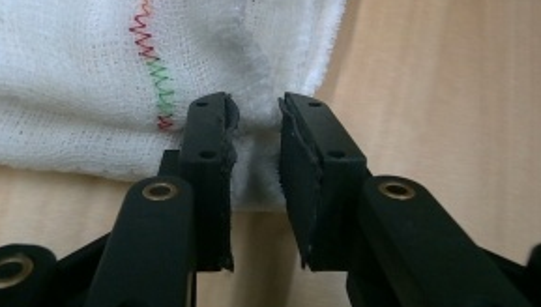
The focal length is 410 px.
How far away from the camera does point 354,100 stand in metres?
0.12

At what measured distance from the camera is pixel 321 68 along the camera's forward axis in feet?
0.38

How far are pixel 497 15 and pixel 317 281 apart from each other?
0.339ft

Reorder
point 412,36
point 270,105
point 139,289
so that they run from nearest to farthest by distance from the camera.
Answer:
point 139,289
point 270,105
point 412,36

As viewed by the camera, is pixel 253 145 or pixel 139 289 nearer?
pixel 139 289

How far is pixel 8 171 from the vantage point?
106 mm

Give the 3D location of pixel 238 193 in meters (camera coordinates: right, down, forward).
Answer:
(-0.008, 0.010, 0.099)

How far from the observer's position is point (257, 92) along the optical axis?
98 millimetres

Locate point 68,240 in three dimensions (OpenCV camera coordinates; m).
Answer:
(-0.053, 0.023, 0.101)

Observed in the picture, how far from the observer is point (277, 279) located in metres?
0.10

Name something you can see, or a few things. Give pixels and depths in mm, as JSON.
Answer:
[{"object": "cloth", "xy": [64, 38], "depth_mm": 96}]

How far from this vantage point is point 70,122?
0.334 ft

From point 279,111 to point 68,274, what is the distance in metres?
0.06

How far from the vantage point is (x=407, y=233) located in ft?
0.21

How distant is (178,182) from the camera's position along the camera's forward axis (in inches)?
2.76

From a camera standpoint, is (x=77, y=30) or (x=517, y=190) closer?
(x=77, y=30)

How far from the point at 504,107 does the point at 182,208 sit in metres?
0.10

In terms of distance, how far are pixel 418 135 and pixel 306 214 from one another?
0.05 metres
